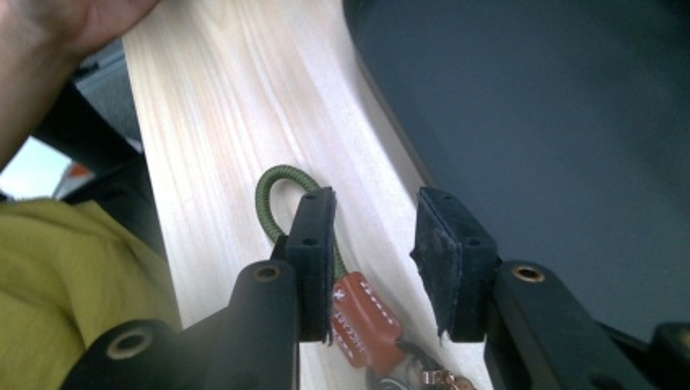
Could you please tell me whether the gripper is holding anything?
No, its jaws are open and nothing is held between them.
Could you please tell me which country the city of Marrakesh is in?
Morocco
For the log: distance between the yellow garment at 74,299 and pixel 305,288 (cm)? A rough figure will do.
22 centimetres.
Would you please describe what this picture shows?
Two black gripper jaws are open over a pale wooden surface where a looped green cord with a reddish-brown tag lies, with a dark grey surface to the right and a person's hand and some yellow fabric to the left.
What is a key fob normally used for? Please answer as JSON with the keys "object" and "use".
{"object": "key fob", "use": "keeping keys together and making them easier to find and carry"}
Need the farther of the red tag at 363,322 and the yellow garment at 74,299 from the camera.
The yellow garment.
